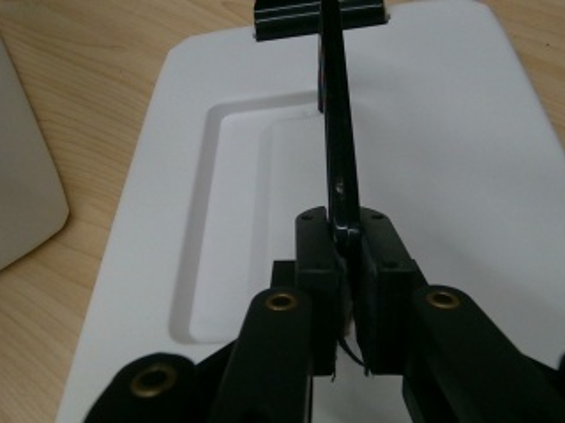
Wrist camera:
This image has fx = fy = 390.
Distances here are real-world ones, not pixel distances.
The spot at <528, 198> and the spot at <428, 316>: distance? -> 11.6 centimetres
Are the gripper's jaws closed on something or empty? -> They are closed on a thin, dark bar.
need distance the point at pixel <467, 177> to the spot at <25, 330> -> 22.7 centimetres
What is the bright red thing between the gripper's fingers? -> The thing between the fingers is black, not red.
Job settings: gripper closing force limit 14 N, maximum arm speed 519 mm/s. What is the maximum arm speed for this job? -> 519 mm/s
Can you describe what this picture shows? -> A black gripper holds a dark, thin bar with a crosspiece at its far end over a white board-like object on a wood-grain surface.
